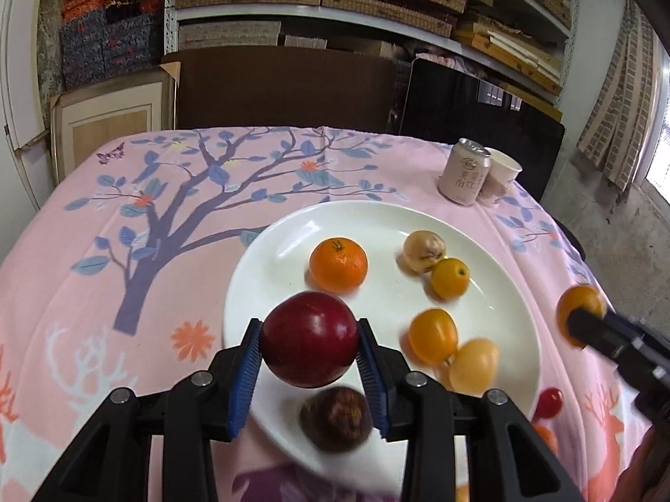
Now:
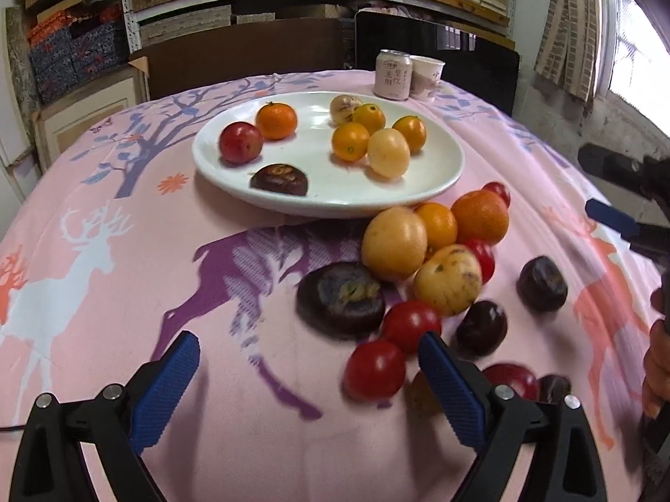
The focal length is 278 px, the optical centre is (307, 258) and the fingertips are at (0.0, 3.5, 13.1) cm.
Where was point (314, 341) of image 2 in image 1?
out of view
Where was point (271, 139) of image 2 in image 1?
[331, 292]
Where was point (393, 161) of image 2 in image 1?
[475, 381]
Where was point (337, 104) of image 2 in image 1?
[419, 248]
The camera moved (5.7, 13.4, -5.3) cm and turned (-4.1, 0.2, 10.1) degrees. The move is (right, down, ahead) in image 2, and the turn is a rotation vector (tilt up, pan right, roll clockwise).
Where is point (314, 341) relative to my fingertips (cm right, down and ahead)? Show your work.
Same point in image 1: out of view, so can't triangulate
Depth ≈ 14.3 cm
Right of the camera = (x - centre x) · depth / focal length = (314 - 307) · 14.3 / 278 = 0.4 cm
Down from the camera = (y - centre y) · depth / focal length = (341 - 258) · 14.3 / 278 = 4.3 cm
From the fingertips = (right, down, depth) - fingertips = (0.4, 4.3, 14.3) - (0.0, 3.5, 13.1) = (0.4, 0.8, 1.2) cm
Would the fingertips close on that exact spot? maybe
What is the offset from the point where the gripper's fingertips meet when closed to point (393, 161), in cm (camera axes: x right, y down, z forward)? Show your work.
Same point in image 1: (475, 381)
Lens distortion: too large to triangulate
Depth ≈ 20.6 cm
Right of the camera ≈ 6.9 cm
Down from the camera ≈ -7.8 cm
From the fingertips = (right, down, depth) - fingertips = (6.9, -7.8, 20.6) - (0.0, 3.5, 13.1) = (6.9, -11.3, 7.5) cm
Would the fingertips close on that exact spot? no
